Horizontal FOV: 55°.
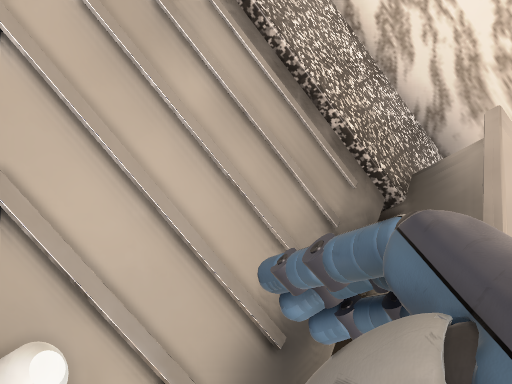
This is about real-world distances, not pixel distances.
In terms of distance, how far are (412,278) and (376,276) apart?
3.8 cm

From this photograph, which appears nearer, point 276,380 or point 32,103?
point 32,103

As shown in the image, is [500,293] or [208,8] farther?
[208,8]

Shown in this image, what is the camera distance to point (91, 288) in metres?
0.256

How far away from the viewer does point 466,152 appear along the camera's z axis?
1.848 ft

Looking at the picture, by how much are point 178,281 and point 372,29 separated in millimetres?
534

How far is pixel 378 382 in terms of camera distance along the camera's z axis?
0.075 metres

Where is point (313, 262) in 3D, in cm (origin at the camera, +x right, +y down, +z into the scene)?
(1.7, 2.1, 14.8)

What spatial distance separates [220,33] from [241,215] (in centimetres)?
19.9

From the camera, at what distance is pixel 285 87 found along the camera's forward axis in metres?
0.508

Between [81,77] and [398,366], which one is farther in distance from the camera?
[81,77]

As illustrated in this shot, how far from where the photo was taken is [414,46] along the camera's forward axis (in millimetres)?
690

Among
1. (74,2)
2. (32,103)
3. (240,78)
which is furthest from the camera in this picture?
(240,78)

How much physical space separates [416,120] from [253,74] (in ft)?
1.132

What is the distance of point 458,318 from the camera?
0.269 feet

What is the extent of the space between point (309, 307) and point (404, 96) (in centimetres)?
61.3

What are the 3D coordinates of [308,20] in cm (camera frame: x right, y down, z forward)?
(6.5, -21.1, 60.2)

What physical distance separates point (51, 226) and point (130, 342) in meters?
0.074

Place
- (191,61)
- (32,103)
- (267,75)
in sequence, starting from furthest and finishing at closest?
(267,75) > (191,61) > (32,103)

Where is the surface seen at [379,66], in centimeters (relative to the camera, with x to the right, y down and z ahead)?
(18.2, -18.5, 72.2)

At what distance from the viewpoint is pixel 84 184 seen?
0.946 ft

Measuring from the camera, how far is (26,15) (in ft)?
1.029

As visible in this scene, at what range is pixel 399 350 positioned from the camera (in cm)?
7.6
